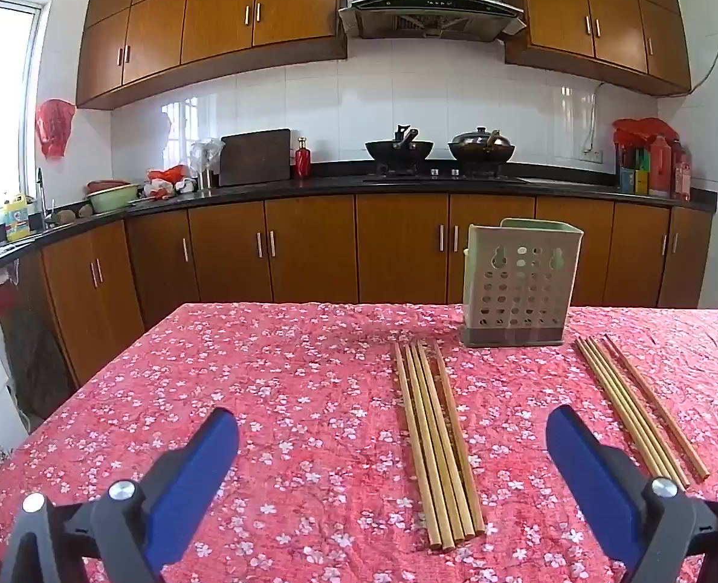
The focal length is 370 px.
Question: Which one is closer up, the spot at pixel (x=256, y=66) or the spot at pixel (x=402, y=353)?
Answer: spot at pixel (x=402, y=353)

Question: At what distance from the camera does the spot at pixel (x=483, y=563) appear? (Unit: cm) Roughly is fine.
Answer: 16

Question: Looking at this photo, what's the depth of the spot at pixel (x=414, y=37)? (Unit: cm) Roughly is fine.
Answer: 166

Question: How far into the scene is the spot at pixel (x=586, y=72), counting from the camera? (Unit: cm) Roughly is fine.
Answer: 153

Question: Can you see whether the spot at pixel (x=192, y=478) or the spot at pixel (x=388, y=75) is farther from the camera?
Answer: spot at pixel (x=388, y=75)

